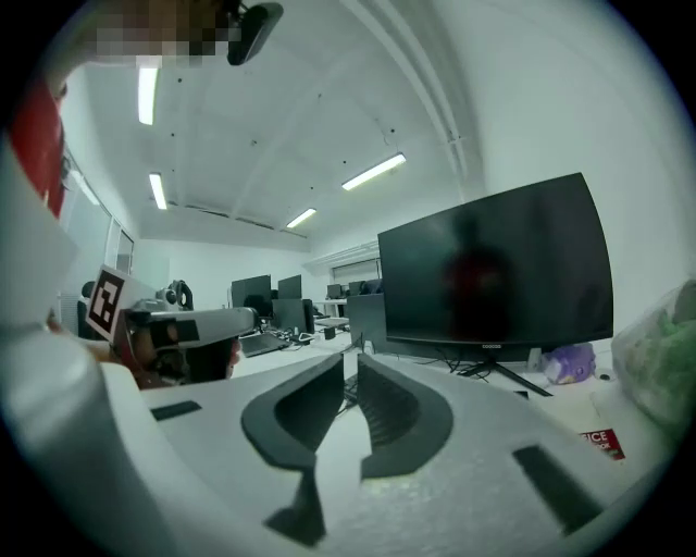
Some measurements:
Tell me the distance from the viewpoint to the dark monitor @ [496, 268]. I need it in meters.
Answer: 0.297
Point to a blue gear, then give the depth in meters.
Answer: Blue gear not visible.
